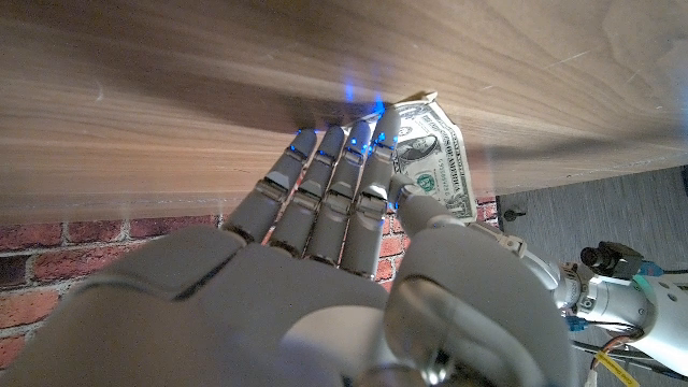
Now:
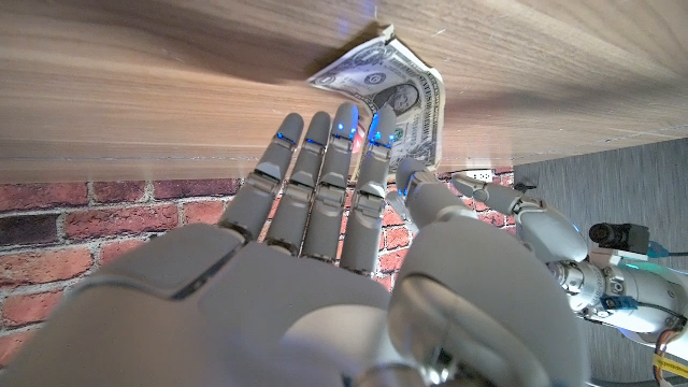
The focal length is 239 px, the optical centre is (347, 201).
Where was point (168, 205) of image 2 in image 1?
hidden
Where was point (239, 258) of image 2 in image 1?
on the gripper
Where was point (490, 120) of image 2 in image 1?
hidden
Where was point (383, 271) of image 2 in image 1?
hidden
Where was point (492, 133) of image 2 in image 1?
hidden
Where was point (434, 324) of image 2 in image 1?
on the gripper
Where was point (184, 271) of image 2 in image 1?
on the gripper
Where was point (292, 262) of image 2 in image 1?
on the gripper
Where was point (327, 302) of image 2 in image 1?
on the gripper
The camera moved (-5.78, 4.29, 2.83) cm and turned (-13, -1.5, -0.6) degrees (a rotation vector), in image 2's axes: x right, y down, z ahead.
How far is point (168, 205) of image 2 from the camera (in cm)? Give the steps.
Same point in image 1: hidden, so can't triangulate
Estimated depth ≈ 57.8 cm
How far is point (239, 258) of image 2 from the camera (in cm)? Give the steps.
Same point in image 1: it moves with the camera, so can't triangulate
Estimated depth ≈ 6.8 cm
